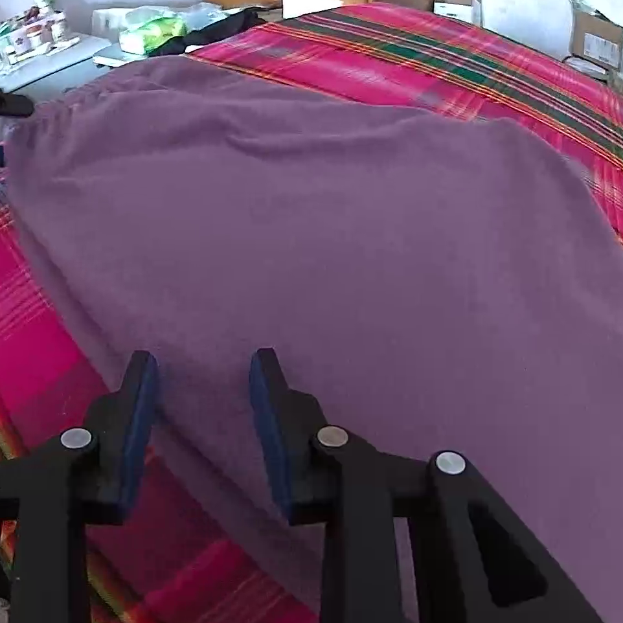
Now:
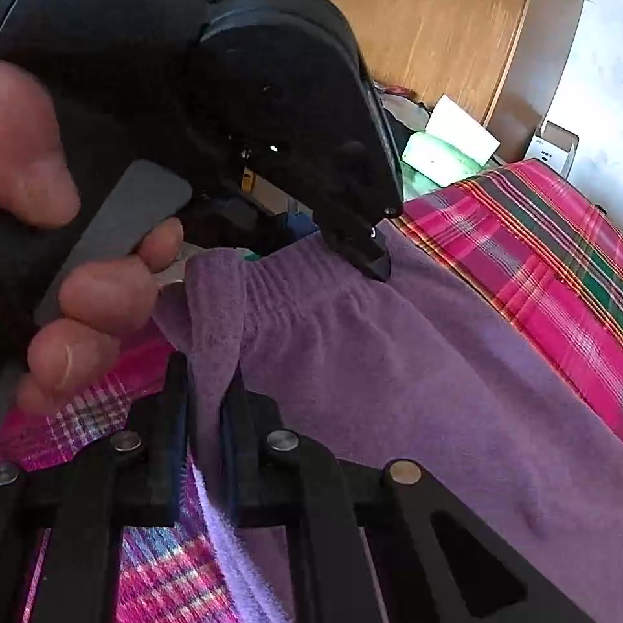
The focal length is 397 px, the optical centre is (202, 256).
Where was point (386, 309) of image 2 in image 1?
[127, 84]
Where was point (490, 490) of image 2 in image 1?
[197, 133]
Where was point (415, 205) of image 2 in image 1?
[202, 49]
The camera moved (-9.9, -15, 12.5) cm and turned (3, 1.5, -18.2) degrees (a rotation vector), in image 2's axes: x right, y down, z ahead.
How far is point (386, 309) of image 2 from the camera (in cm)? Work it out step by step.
In image 1: (127, 84)
Lens distortion: too large to triangulate
Depth by eye ≈ 15.3 cm
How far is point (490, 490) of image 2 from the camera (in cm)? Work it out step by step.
In image 1: (197, 133)
Lens distortion: too large to triangulate
Depth by eye ≈ 10.2 cm
